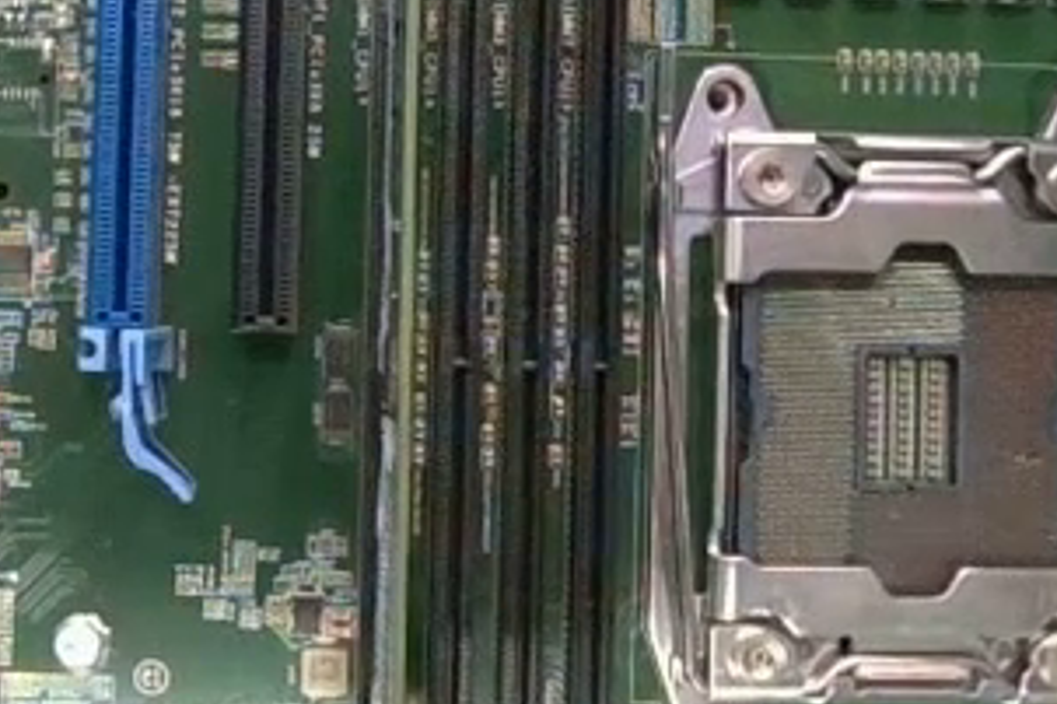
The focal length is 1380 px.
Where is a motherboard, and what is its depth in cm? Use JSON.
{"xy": [278, 113], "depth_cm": 20.2}
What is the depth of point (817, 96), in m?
0.207
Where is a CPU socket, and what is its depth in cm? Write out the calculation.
Pixel: (915, 492)
Opposite edges: (922, 700), (928, 140)
Apparent span = sqrt((928 - 922)^2 + (700 - 140)^2) = 560 px
Physical span: about 8.2 cm
Distance = focal length * physical span / apparent span = 1380 * 8.2 / 560 = 20.2 cm
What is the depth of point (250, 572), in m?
0.203
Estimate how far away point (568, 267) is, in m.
0.203
